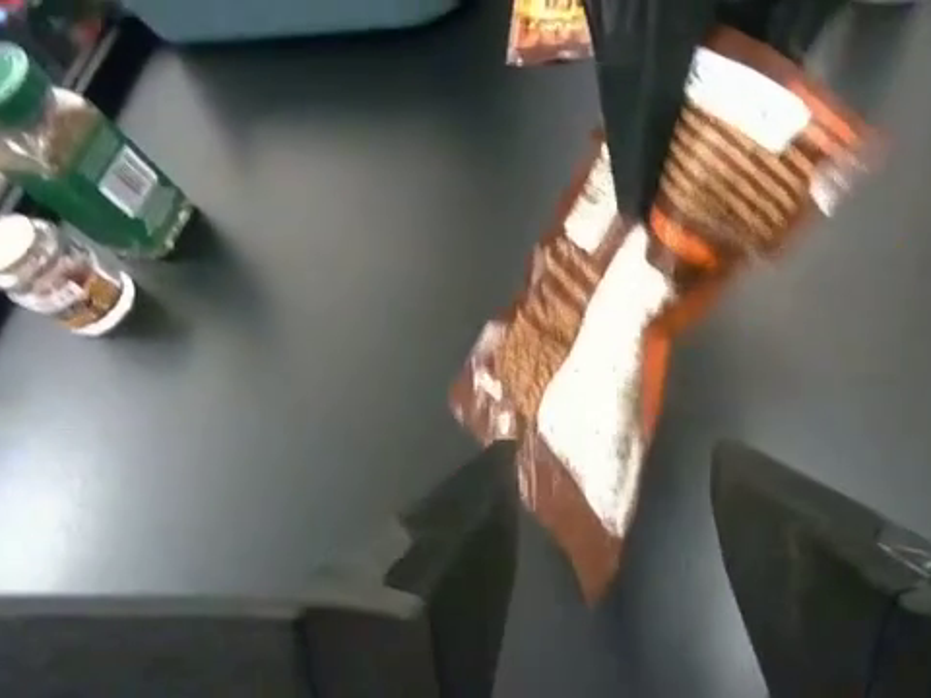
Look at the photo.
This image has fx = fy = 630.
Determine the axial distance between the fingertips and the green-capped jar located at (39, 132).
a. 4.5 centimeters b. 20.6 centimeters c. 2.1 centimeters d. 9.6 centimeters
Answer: b
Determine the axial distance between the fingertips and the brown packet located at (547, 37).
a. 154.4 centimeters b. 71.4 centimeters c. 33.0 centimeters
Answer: c
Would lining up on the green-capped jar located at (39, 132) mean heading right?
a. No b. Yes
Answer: a
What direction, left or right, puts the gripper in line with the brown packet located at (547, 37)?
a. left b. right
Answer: a
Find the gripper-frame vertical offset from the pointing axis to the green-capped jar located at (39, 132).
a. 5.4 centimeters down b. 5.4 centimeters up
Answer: b
